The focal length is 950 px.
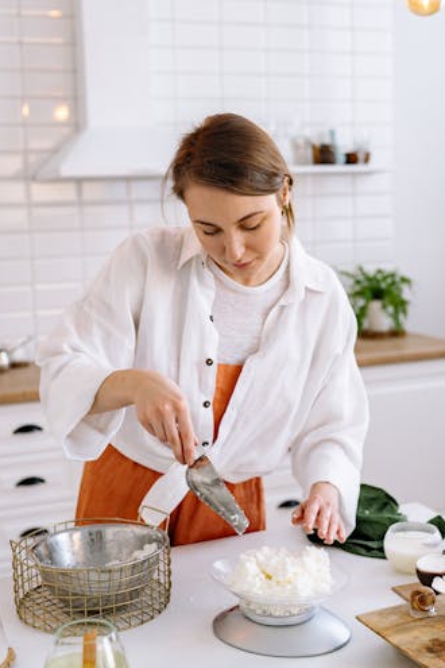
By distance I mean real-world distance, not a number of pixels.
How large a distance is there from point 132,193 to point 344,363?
6.98 ft

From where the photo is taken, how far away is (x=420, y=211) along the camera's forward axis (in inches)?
177

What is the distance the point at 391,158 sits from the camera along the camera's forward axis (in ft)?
14.3

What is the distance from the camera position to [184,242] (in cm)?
197

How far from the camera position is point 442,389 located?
154 inches

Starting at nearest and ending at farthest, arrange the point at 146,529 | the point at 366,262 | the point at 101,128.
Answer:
the point at 146,529, the point at 101,128, the point at 366,262

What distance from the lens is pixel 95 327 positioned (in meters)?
1.88

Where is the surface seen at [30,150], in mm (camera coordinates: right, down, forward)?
(-755, -721, 3762)

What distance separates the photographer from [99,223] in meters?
3.89

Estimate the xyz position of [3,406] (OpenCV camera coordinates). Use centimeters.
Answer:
(-74, 25, 325)

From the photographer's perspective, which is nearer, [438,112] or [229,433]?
[229,433]

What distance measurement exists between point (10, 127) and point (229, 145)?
85.5 inches

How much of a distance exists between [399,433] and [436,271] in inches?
41.5

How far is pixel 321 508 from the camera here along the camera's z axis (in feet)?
5.88

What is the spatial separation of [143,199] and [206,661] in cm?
271

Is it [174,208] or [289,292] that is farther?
[174,208]

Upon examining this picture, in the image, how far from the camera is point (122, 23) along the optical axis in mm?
3589

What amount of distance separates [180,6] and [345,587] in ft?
9.31

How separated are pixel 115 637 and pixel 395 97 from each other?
3557mm

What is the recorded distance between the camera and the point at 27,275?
12.5ft

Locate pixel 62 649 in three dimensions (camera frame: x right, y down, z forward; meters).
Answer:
(-0.21, 0.42, 1.29)

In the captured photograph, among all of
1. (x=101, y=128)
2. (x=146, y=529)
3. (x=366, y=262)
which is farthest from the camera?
(x=366, y=262)

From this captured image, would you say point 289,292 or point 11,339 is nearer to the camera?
point 289,292
